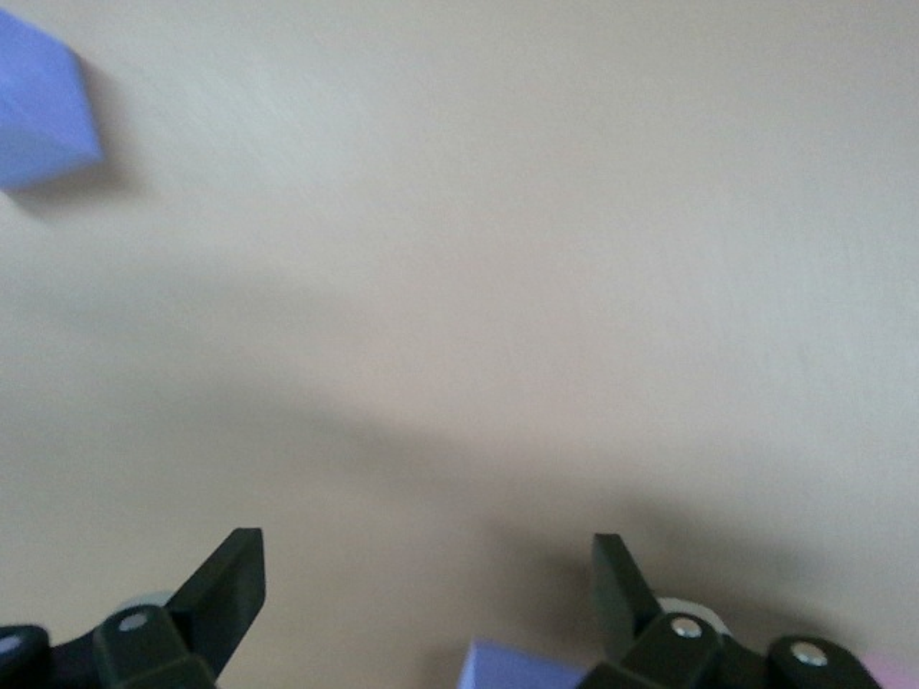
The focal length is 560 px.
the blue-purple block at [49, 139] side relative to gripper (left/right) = Left.
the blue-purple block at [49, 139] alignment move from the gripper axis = Left 18.1 cm, up 15.1 cm.
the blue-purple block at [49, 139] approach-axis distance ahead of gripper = 10.3 cm.
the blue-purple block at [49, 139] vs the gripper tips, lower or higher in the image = Higher.
